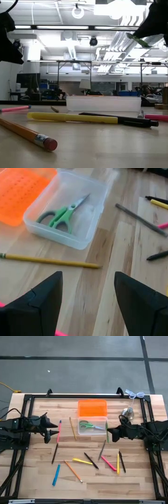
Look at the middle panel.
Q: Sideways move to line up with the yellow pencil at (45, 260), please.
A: About 6.6 centimeters left.
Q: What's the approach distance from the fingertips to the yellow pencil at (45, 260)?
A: That'd be 14.6 centimeters.
